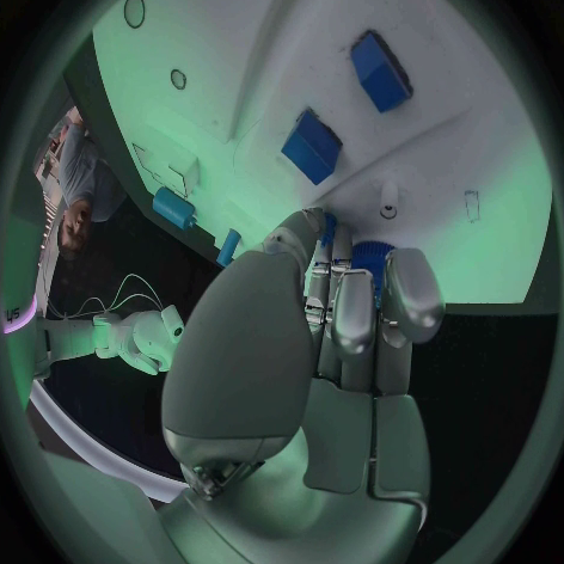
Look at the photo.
**Which is farther out, the point at column 367, row 115 or the point at column 372, row 251?**
The point at column 372, row 251

**From the viewpoint of this shot, is the point at column 230, row 145 under 50 mm away?**
Nope

**the point at column 226, row 222 further than 90 mm from cam**
Yep

**is the point at column 164, row 169 nearer to camera compared to the point at column 281, row 99**
Nope

